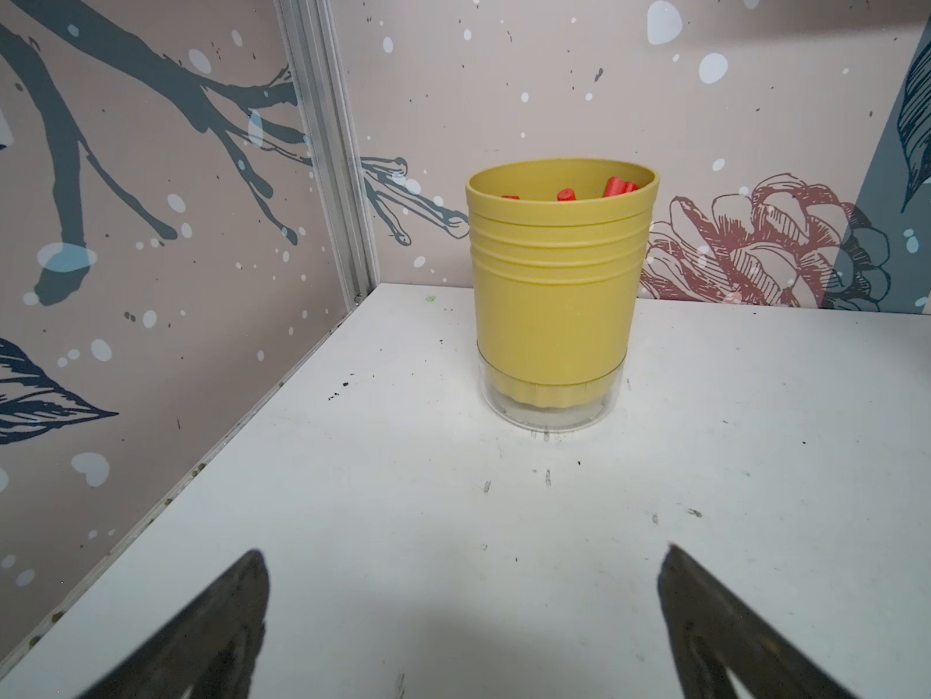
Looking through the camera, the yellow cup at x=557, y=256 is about 21.1 centimeters away.
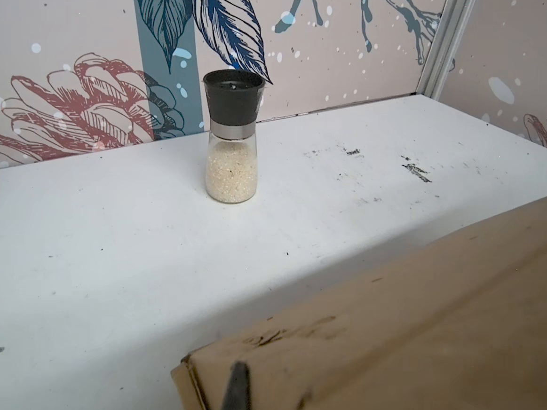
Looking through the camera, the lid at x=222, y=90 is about 29.9 centimeters away.
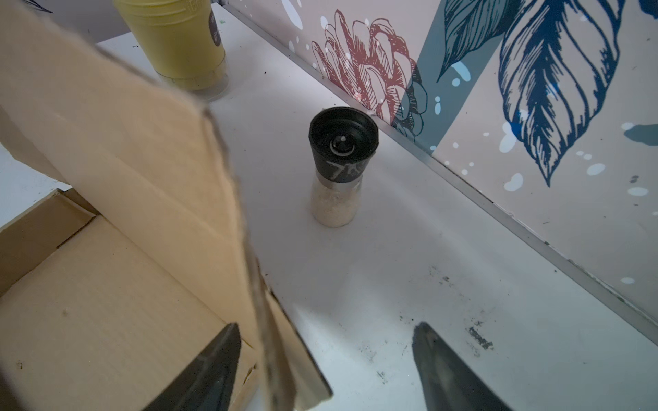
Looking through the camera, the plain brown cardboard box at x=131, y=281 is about 25.6 centimeters away.
